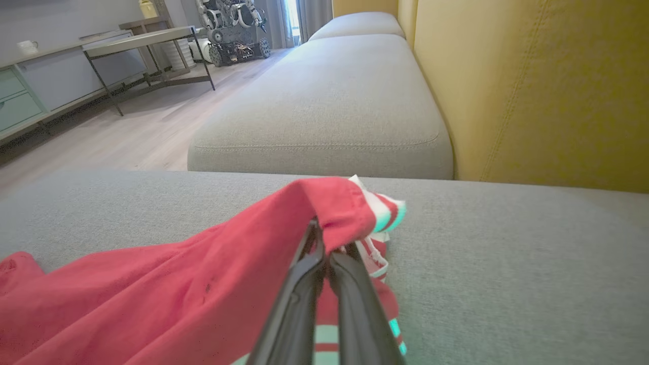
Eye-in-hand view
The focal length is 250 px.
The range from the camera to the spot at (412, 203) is 0.258 meters.
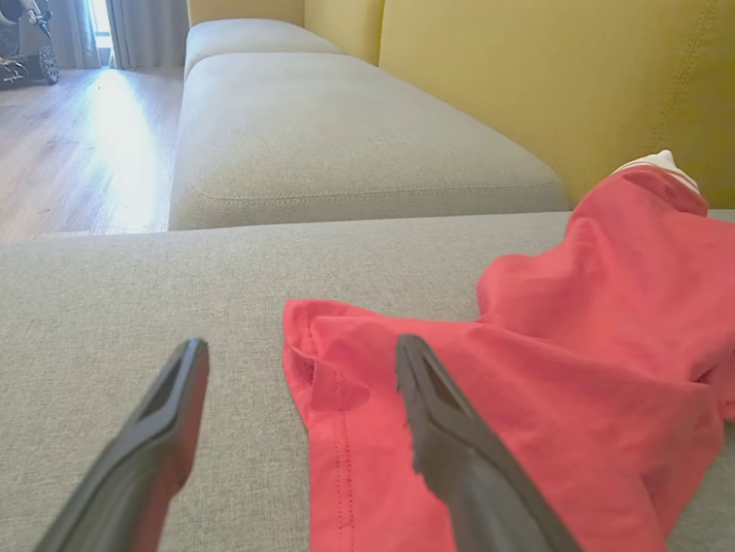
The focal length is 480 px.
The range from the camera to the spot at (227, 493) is 0.192 meters.
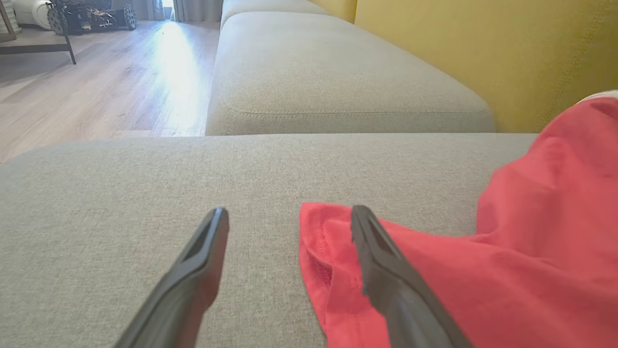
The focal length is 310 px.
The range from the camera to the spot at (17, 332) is 0.145 meters.
